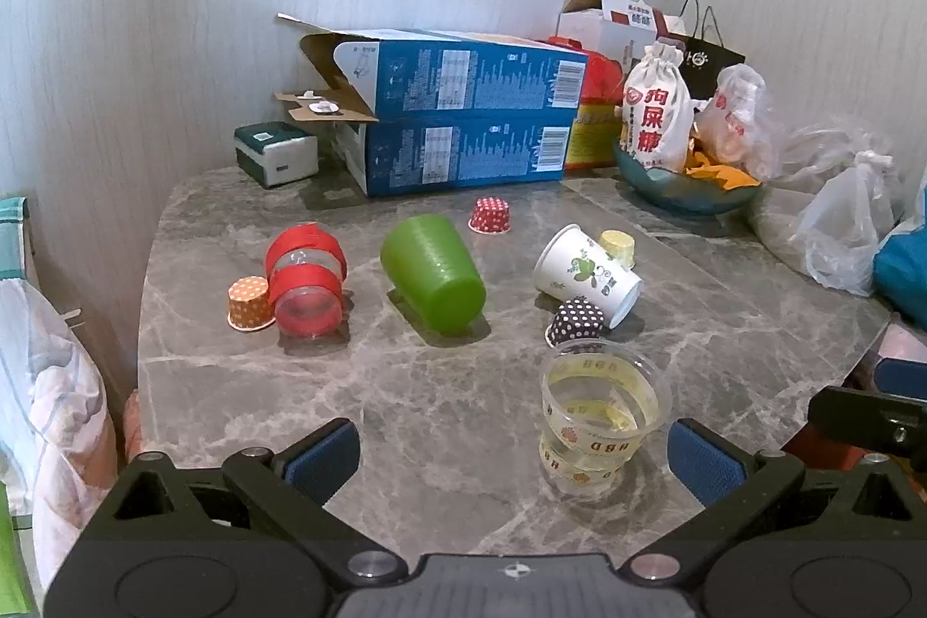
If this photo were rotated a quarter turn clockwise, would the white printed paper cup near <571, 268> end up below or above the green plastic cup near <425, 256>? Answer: below
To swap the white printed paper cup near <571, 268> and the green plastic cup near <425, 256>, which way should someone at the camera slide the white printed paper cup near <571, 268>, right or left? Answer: left
